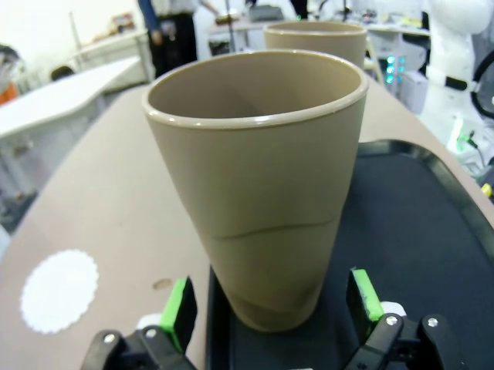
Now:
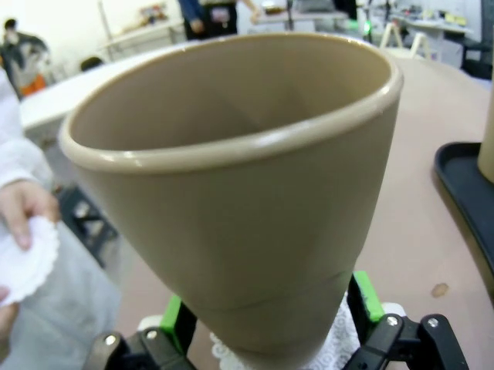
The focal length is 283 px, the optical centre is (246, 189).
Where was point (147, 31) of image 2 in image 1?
[115, 41]
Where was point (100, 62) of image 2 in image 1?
[70, 71]
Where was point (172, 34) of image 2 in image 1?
[138, 43]
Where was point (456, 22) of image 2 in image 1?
[413, 25]
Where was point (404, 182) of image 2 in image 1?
hidden
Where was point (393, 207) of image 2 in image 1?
[165, 210]
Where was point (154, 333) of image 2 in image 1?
on the gripper
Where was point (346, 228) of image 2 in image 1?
on the gripper
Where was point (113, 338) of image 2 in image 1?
on the gripper
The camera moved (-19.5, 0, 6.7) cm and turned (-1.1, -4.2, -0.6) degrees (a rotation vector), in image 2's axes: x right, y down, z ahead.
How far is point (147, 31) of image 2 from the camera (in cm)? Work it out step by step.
Same point in image 1: (115, 41)
Lens distortion: too large to triangulate
Estimated depth ~ 258.8 cm
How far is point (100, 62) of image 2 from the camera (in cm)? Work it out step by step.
Same point in image 1: (70, 71)
Lens distortion: too large to triangulate
Estimated depth ~ 287.2 cm
